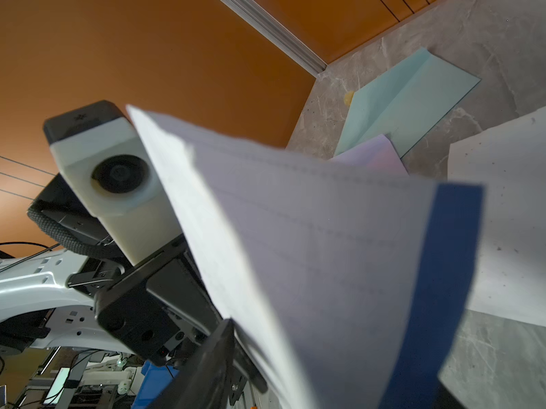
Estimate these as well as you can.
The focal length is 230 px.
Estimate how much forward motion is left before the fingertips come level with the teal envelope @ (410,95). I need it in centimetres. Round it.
33
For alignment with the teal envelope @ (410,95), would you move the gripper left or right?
right
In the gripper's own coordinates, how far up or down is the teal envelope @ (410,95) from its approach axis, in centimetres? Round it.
up by 6
